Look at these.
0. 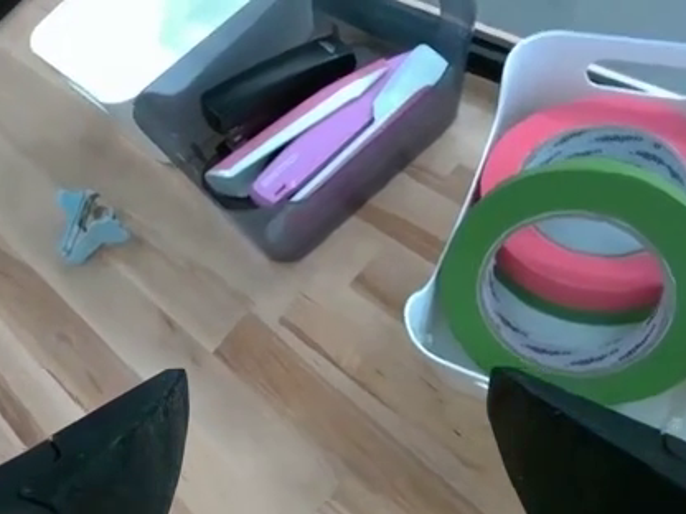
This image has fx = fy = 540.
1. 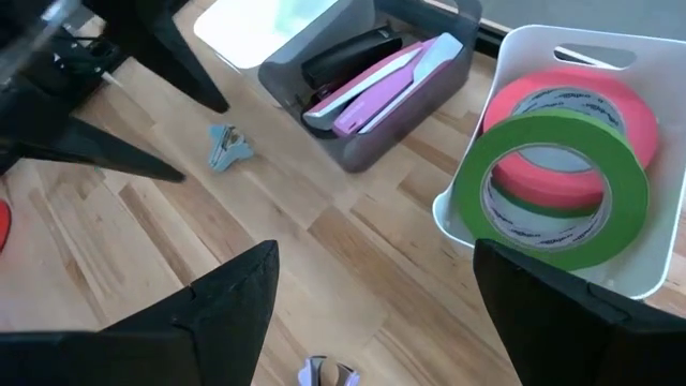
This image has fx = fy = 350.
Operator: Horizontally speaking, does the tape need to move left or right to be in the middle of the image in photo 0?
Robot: left
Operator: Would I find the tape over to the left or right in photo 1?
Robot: right
